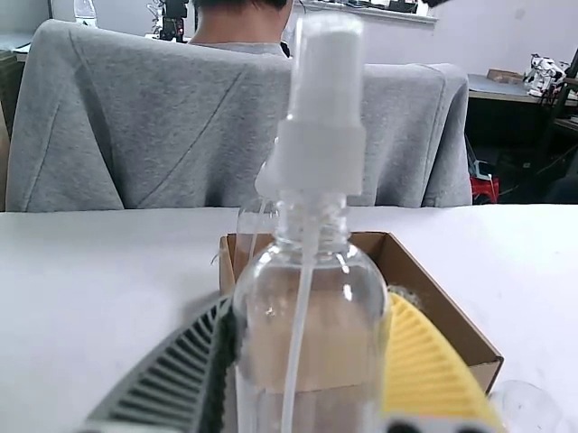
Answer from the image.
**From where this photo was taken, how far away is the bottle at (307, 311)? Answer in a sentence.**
The bottle at (307, 311) sits about 10.3 cm away.

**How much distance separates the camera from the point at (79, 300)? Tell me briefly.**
About 35.1 cm from the camera.

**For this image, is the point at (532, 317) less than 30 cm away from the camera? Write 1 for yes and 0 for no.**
0

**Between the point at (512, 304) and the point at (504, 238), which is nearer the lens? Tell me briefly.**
the point at (512, 304)

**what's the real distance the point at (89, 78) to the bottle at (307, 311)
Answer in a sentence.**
It's about 44.0 cm.

